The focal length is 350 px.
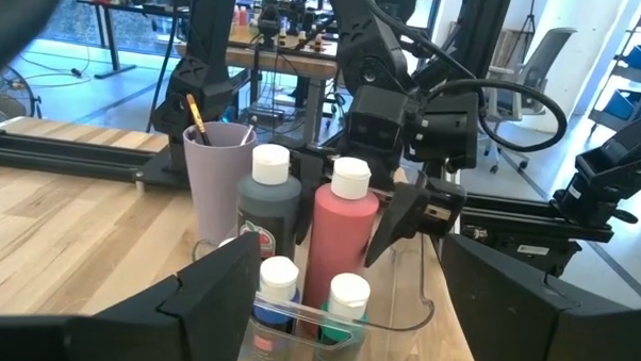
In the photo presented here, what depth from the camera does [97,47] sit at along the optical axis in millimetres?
4059

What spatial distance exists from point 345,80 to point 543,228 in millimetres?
381

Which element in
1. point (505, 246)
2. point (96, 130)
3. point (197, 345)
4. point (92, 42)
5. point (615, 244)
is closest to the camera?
point (197, 345)

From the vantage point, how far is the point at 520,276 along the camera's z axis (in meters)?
0.074

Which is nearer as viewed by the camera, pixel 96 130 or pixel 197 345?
pixel 197 345

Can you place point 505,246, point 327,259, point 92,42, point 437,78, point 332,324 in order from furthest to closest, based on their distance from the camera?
point 92,42 → point 505,246 → point 437,78 → point 327,259 → point 332,324

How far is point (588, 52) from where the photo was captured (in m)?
3.578

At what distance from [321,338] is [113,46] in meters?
4.848

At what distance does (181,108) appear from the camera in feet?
1.450

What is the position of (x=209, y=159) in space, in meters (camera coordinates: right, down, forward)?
(-0.112, -0.021, 0.347)

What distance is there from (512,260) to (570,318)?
2.6 centimetres

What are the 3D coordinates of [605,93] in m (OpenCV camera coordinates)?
(3.248, -0.995, 3.905)

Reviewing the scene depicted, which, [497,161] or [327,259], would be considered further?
[497,161]

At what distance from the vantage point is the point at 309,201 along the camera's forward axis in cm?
27.9

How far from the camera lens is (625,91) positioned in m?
3.657

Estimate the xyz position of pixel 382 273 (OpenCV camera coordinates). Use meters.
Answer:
(0.072, 0.108, 0.398)

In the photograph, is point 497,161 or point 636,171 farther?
point 497,161

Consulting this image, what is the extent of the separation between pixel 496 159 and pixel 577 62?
1.708m

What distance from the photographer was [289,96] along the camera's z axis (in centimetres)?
323.2

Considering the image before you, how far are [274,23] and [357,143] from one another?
4.883 feet

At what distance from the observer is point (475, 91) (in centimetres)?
34.3

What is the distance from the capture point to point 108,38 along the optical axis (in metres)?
4.023

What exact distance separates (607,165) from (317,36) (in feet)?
6.222
